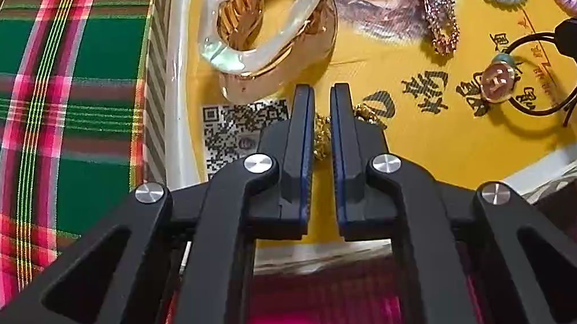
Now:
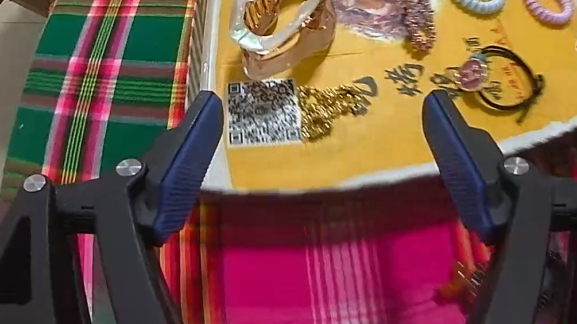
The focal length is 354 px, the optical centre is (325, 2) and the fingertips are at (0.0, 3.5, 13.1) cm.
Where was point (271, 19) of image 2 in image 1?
[254, 19]
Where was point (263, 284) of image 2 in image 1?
out of view
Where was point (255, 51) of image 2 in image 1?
[235, 73]
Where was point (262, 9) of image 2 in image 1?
[242, 7]
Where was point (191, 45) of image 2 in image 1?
[150, 60]
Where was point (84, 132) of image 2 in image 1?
[34, 171]
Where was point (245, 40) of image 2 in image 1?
[219, 58]
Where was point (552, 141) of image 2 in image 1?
out of view
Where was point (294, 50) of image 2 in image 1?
[286, 64]
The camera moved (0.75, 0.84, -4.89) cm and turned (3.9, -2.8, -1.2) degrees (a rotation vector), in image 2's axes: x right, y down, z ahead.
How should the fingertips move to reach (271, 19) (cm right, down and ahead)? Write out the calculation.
In image 1: (254, 19)
Lens distortion: small
Corrected for the turn = (254, 19) rotated by (-3.9, 2.8, 1.2) degrees = (271, 42)
Disparity in y = 42 - 19 = 23 px
Pixels from centre = 42 - 2 = 40 px
Depth = (focal length × move down - pixels from centre × move ahead) / disparity = (354 × 0.84 - 40 × (-4.89)) / 23 = (297.36 - (-195.6)) / 23 = 492.96 / 23 = 21.4 cm
Right of the camera = (x - centre x) × depth / focal length = (271 - 325) × 21.4 / 354 = -3.3 cm
Down from the camera = (y - centre y) × depth / focal length = (19 - 2) × 21.4 / 354 = 1.0 cm
Offset = (right, down, depth) - fingertips = (-3.3, 1.0, 21.4) - (0.0, 3.5, 13.1) = (-3.3, -2.5, 8.3) cm
Would closing now pinch that exact spot? no
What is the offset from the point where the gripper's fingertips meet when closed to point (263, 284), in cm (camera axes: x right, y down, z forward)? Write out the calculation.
In image 1: out of view, so can't triangulate
Estimated depth ≈ 11.9 cm
Right of the camera ≈ -2.8 cm
Down from the camera ≈ 12.6 cm
Offset = (right, down, depth) - fingertips = (-2.8, 12.6, 11.9) - (0.0, 3.5, 13.1) = (-2.8, 9.1, -1.2) cm
Would closing now pinch that exact spot? no
